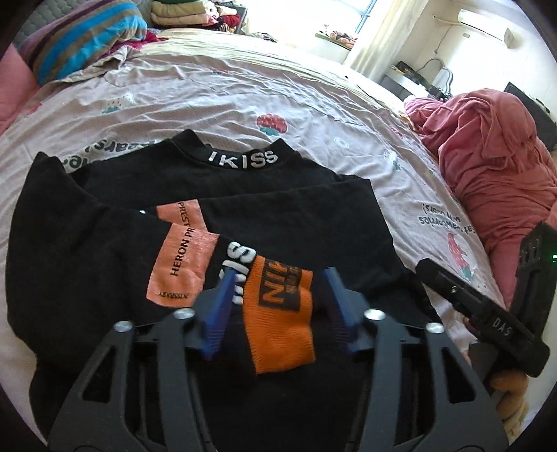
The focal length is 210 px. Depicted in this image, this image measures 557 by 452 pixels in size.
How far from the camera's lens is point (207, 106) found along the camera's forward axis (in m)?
0.306

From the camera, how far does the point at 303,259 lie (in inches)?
7.92

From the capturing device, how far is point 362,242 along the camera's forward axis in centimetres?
23.9

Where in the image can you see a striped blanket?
(87, 38)

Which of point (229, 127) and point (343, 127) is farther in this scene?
point (343, 127)

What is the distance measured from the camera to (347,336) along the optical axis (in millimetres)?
71

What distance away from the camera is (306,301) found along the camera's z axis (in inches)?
6.20

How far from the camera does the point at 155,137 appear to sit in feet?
0.779

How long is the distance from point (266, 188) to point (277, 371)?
18.5cm

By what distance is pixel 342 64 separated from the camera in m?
2.129

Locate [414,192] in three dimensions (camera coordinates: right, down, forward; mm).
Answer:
(287, -62, 385)

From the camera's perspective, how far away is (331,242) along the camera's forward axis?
0.740 feet

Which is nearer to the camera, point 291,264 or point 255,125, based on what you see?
point 291,264

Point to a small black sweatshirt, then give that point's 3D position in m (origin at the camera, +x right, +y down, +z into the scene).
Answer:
[223, 195], at (-0.057, -0.028, 0.215)

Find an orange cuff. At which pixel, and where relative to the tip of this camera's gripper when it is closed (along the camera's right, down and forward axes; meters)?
(282, 313), offset (0.003, 0.032, 0.015)

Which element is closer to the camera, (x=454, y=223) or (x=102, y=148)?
(x=102, y=148)

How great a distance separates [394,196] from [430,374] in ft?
1.180

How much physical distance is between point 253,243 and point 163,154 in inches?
5.72

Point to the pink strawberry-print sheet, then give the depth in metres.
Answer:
(244,90), 0.399 metres

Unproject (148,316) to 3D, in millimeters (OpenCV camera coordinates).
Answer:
(-81, 59, 107)

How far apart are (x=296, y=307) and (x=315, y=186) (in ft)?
0.525
